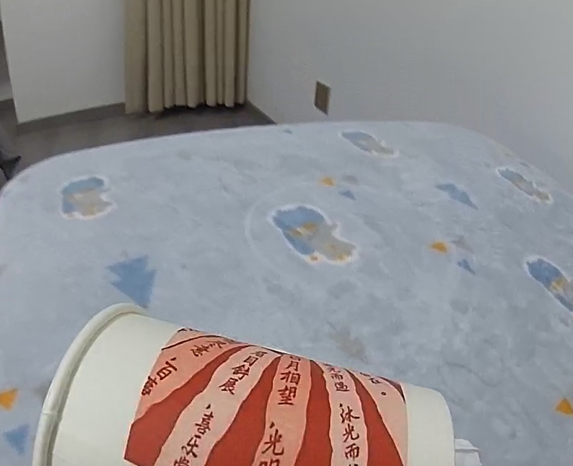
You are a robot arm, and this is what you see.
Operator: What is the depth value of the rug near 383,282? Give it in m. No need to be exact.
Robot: 0.32m
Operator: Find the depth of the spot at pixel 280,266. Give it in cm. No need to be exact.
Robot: 33cm
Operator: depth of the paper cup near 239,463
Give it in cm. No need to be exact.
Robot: 7cm
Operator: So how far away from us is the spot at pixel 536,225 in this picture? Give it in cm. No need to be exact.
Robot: 44cm
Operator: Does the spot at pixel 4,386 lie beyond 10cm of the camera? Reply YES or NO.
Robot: YES
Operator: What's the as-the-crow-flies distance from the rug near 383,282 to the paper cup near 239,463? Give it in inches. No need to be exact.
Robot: 10in
